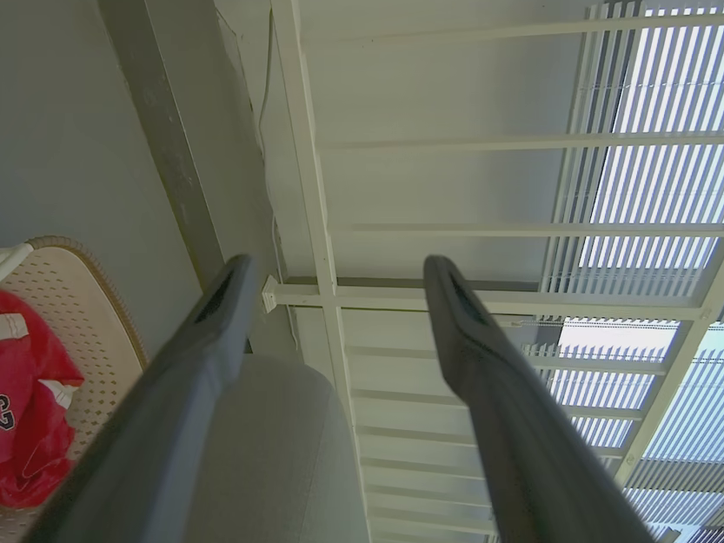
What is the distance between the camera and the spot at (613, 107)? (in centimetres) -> Roughly 82.3 cm from the viewpoint.
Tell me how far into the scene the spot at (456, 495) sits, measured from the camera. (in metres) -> Looks like 1.566 m.
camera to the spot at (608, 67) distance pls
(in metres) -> About 0.795 m.
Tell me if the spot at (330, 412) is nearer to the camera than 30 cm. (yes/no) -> No.
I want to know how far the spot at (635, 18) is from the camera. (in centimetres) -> Close to 74.4 cm.
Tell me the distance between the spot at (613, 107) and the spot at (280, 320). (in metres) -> Best guess: 0.913 m.
